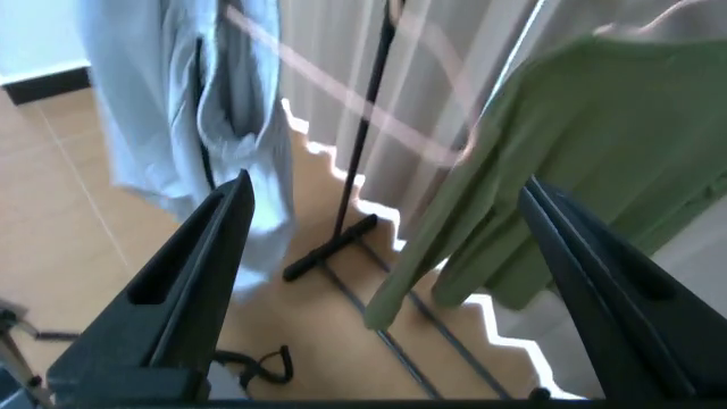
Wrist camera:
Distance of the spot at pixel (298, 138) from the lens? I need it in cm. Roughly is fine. 146
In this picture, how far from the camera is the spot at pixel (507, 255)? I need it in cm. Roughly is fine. 61
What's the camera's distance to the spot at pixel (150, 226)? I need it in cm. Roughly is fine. 117
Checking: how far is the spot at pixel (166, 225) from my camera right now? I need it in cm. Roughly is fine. 119
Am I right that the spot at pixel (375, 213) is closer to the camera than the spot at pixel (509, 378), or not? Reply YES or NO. NO
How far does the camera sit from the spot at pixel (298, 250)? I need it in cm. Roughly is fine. 118
